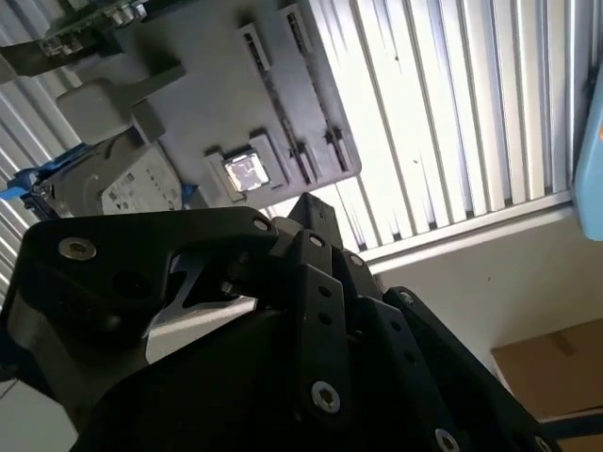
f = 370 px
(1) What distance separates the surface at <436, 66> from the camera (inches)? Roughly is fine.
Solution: 13
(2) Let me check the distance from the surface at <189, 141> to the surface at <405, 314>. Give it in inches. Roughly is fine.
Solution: 12
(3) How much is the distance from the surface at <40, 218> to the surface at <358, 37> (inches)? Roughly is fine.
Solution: 11
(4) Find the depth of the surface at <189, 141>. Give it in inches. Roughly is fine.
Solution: 14
